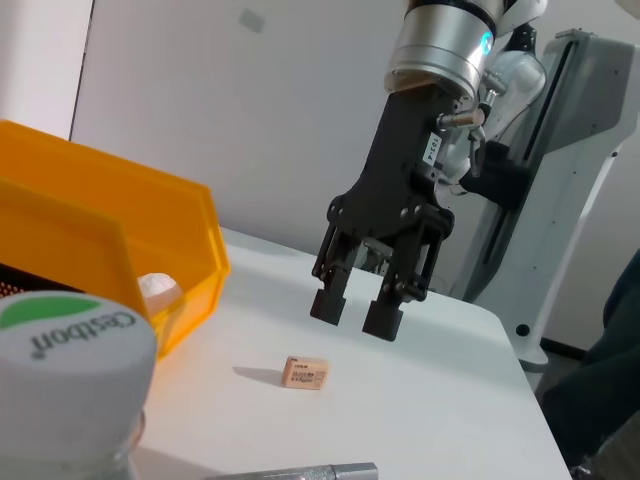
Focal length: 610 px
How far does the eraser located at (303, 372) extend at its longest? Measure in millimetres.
Around 34 millimetres, longest side.

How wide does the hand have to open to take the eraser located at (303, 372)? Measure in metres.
My estimate is 0.024 metres.

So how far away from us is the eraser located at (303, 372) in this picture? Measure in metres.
I'd say 0.460 metres.

